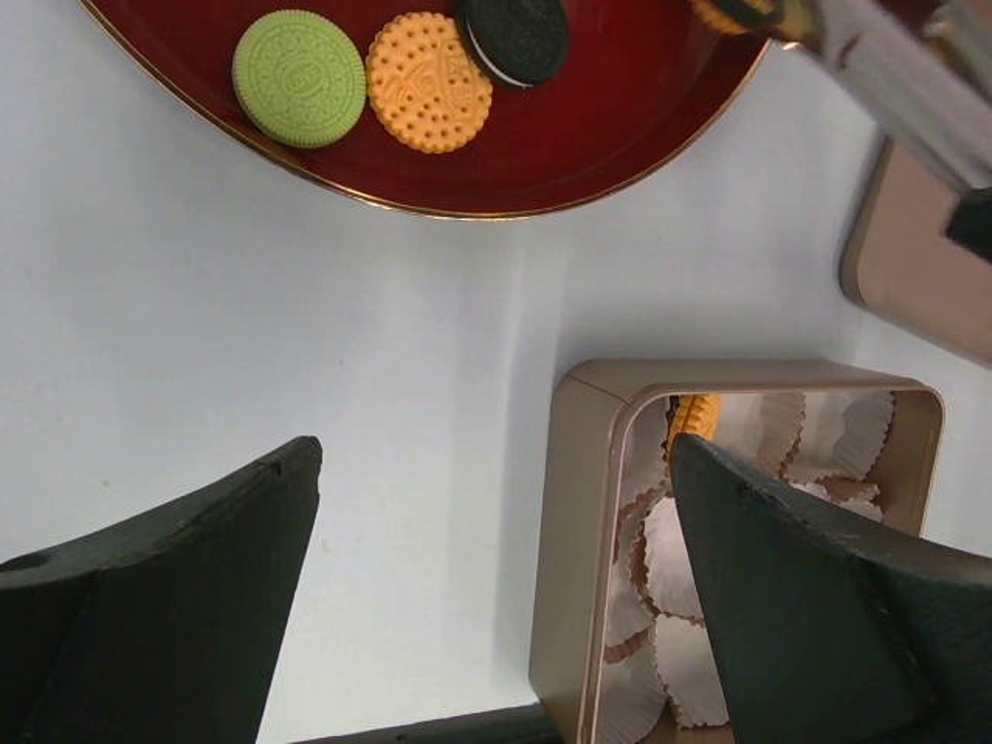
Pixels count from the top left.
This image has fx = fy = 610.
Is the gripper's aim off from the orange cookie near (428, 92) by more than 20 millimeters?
yes
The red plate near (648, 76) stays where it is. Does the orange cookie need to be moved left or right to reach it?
right
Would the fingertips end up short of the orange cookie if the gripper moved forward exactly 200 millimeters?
no
